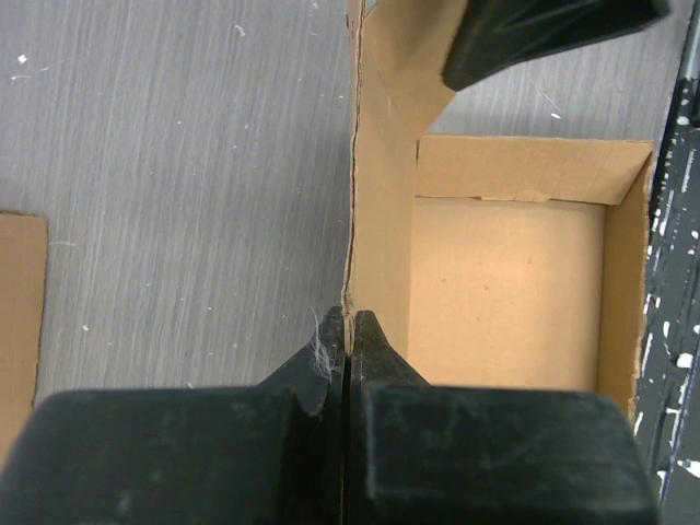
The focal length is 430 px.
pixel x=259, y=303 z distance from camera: 40.0 centimeters
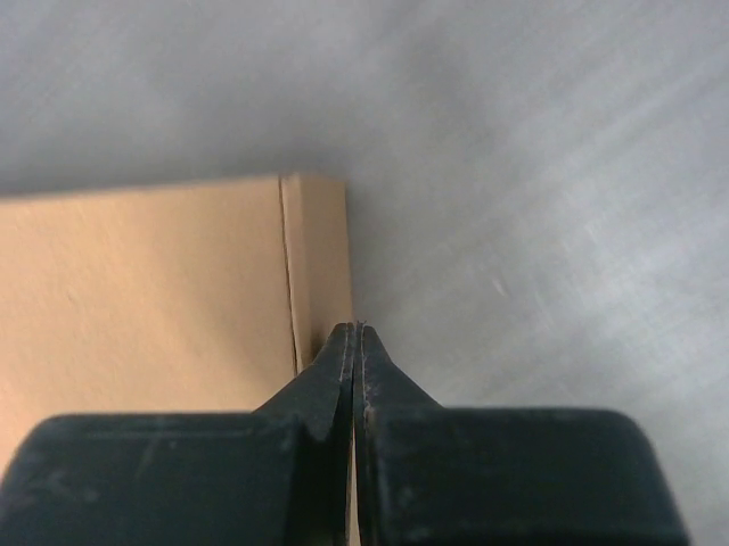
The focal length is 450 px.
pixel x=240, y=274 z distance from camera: 14.4 centimeters
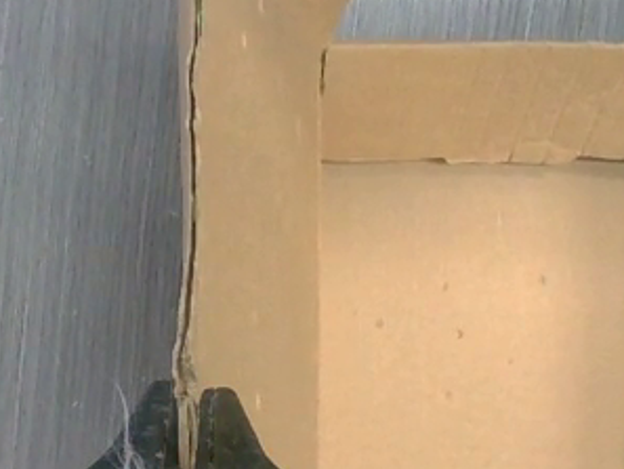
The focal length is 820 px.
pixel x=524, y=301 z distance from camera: 40.0 centimeters
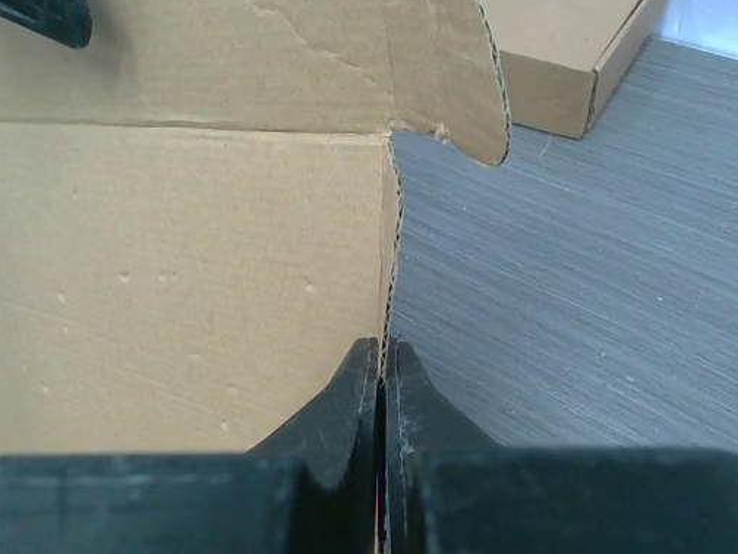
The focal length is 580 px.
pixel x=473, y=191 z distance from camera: 45.3 centimeters
